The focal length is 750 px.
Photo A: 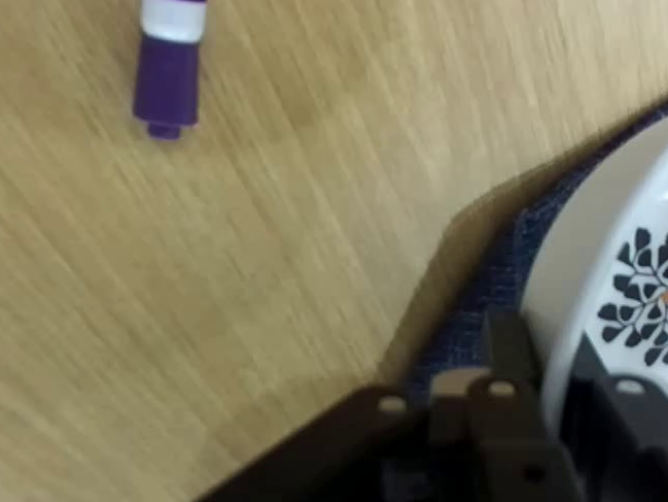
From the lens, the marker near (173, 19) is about 21 centimeters away.
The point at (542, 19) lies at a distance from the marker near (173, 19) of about 13 centimeters.
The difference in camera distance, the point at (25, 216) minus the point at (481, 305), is -6 centimeters.
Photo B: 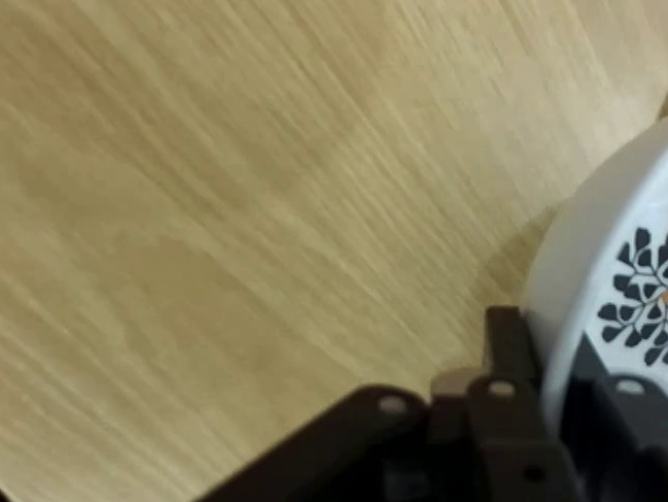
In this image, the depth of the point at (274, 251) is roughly 27 centimeters.
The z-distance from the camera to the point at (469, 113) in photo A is 27 centimeters.
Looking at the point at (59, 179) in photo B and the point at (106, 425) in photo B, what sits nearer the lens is the point at (59, 179) in photo B.
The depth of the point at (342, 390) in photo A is 30 centimeters.
